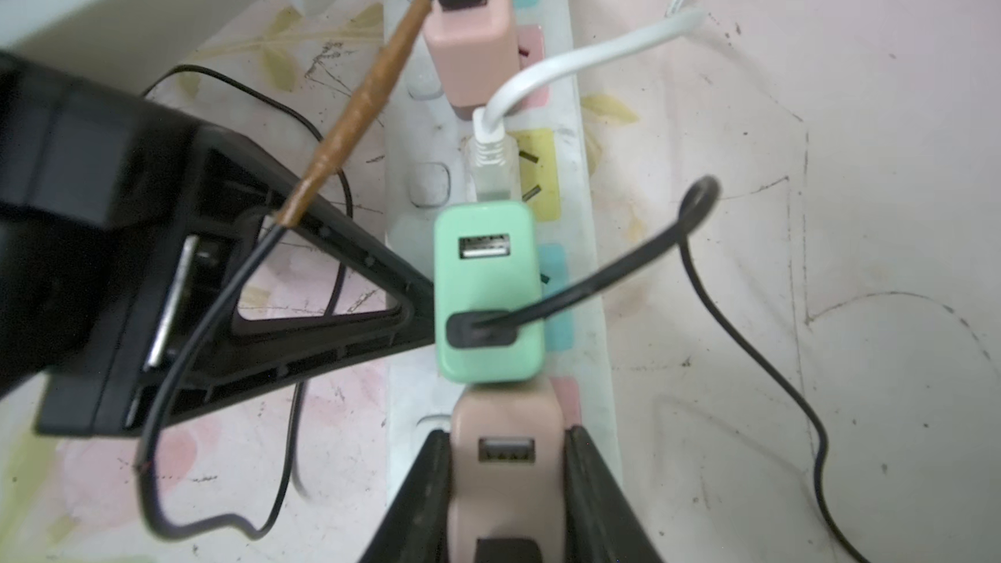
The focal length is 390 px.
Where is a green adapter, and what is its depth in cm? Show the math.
Position in the image: (487, 254)
Edges: (434, 295), (541, 289)
Size in the image = √((541 - 434)² + (295 - 289)²) = 107 px
Physical size ≈ 2.4 cm
Distance from the camera = focal length · physical size / size in the image = 390 · 2.4 / 107 = 8.7 cm
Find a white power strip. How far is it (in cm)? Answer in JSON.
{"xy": [425, 131], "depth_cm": 15.4}
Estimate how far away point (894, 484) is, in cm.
14.2
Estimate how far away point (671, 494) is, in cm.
14.6
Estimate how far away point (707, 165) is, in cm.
17.0
